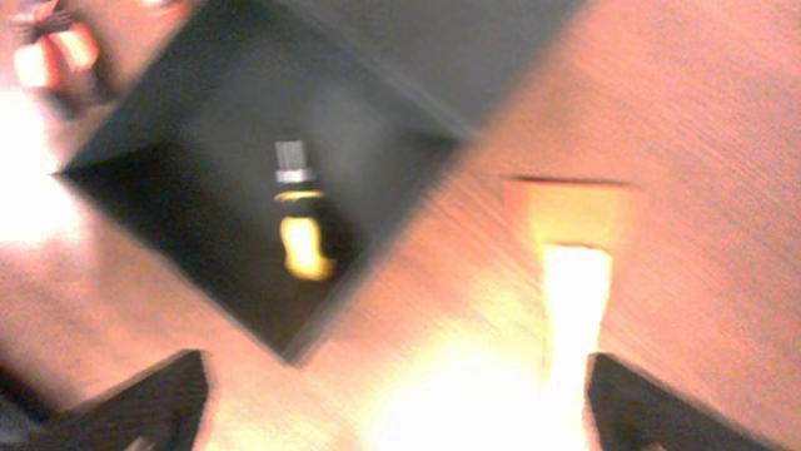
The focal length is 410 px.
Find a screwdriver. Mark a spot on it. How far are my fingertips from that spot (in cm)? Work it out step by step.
Where the fingertips would meet: at (396, 373), depth ≈ 9.5 cm
Screwdriver: at (298, 198), depth ≈ 33.4 cm
Ahead = object depth - fingertip depth = 33.4 - 9.5 = 23.9 cm
Right of the fingertips ≈ -8.1 cm
Down from the fingertips ≈ -5.6 cm
Straight-line distance = √(ahead² + right² + down²) = √(23.9² + (-8.1)² + (-5.6)²) = 25.8 cm
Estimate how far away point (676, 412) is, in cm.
6.5
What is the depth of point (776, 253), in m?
0.337
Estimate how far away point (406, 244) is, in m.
0.335
